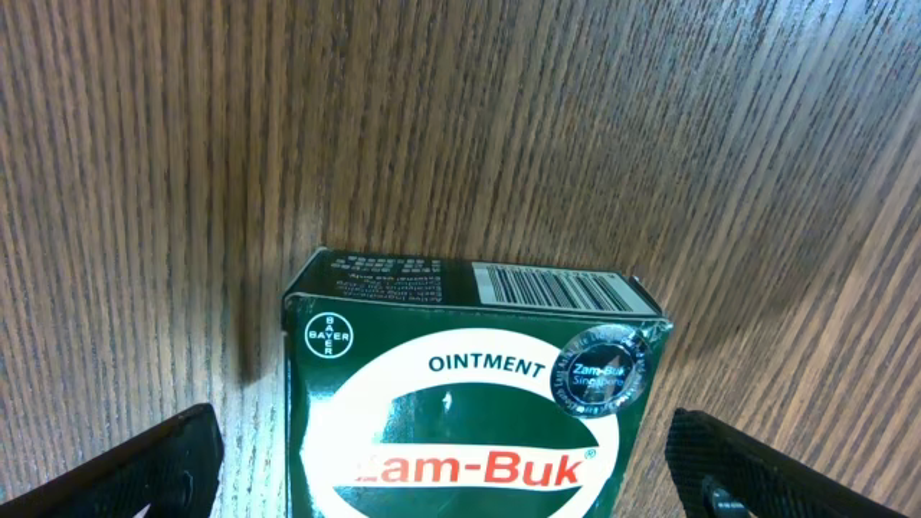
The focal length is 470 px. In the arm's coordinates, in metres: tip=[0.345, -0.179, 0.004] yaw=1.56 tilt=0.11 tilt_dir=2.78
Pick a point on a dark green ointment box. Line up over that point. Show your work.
Dark green ointment box: at (471, 366)
Where the gripper would land: (455, 428)
Error right in the picture: about 0.003 m
Error up in the picture: about 0.022 m
Picture right, in the arm's axes = (cos(yaw), sin(yaw)) = (cos(1.56), sin(1.56)) = (0.011, 1.000)
Picture up, in the arm's axes = (-sin(yaw), cos(yaw)) = (-1.000, 0.011)
Move = error right * picture right + error up * picture up = 0.003 * (0.011, 1.000) + 0.022 * (-1.000, 0.011) = (-0.022, 0.003) m
Target = tip + move = (0.345, -0.179) + (-0.022, 0.003) = (0.323, -0.176) m
Distance to move = sqrt((-0.022)^2 + 0.003^2) = 0.022 m
Lined up before the move (within 0.02 m)? 0.022 >= 0.02, so no
